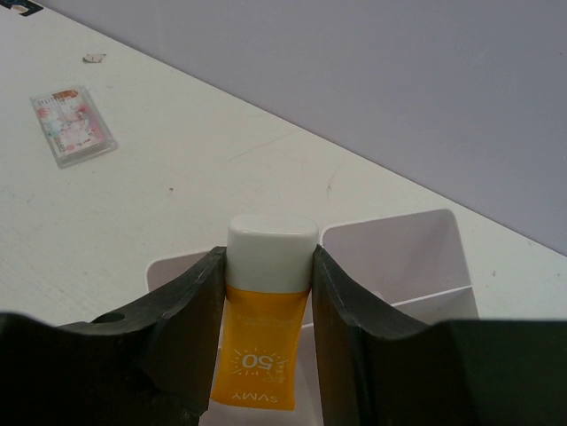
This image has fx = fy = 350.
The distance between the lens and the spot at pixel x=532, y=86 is 11 inches.
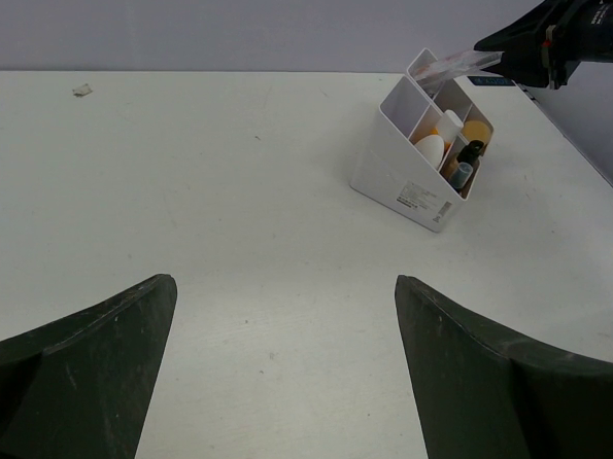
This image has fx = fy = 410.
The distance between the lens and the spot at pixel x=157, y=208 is 19 inches.
